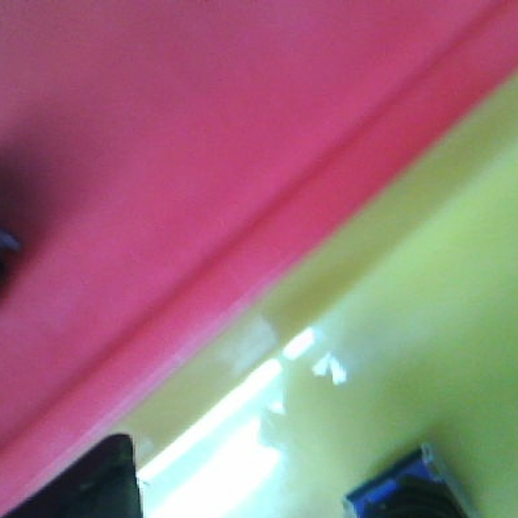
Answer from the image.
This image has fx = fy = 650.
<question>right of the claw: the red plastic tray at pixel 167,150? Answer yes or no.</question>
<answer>no</answer>
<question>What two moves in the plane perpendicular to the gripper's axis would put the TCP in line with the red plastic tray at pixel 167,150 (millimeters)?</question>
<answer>55 to the left / 43 up</answer>
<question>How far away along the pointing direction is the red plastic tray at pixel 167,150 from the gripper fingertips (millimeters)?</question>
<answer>114</answer>
